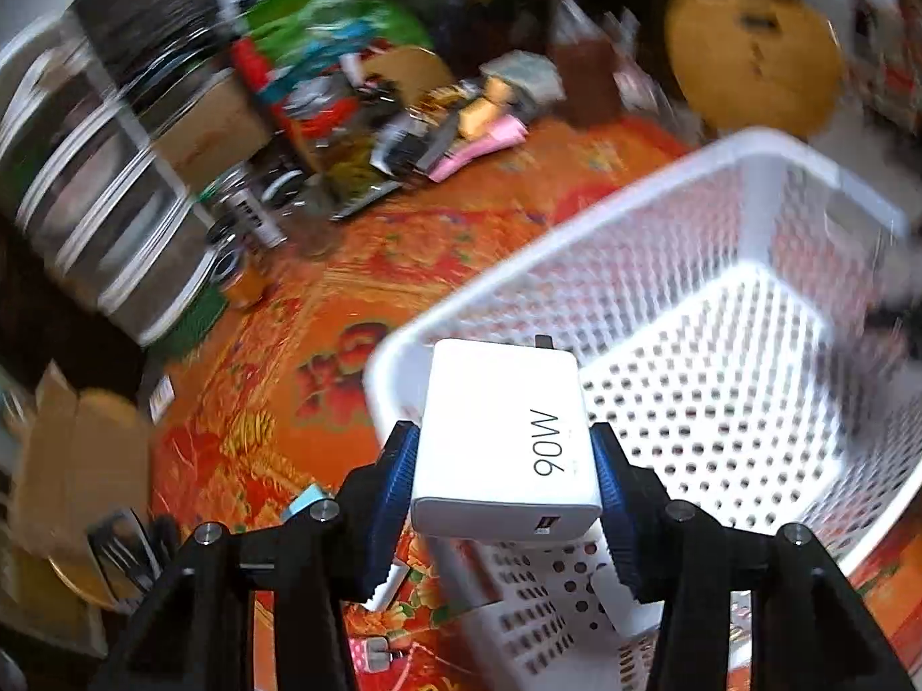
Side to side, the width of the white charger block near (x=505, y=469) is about 46 mm.
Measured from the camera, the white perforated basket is 304 mm away.
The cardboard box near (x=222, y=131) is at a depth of 697 mm.
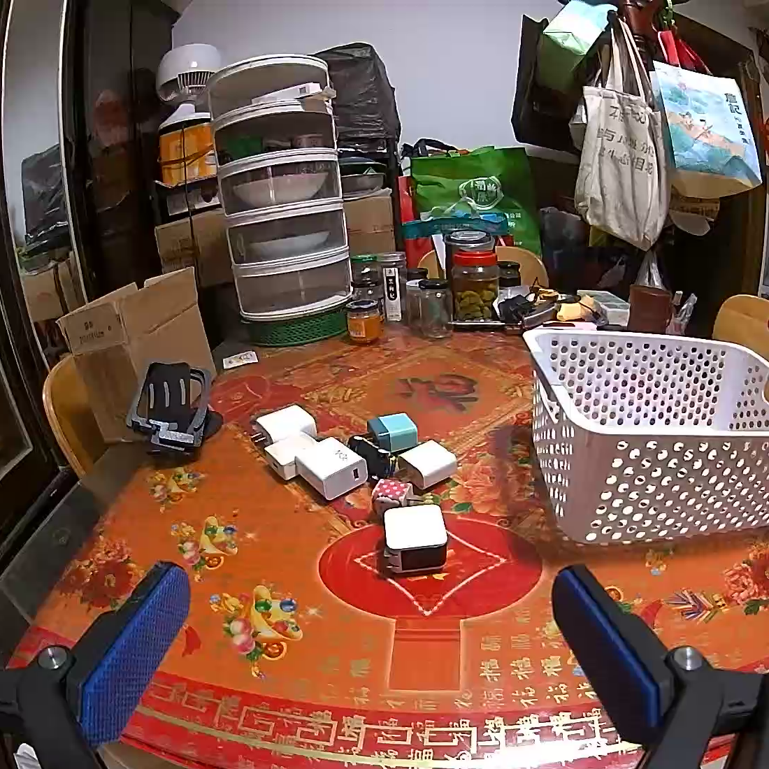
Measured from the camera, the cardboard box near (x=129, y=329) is 476 mm away.
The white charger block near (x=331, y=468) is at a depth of 412 mm.
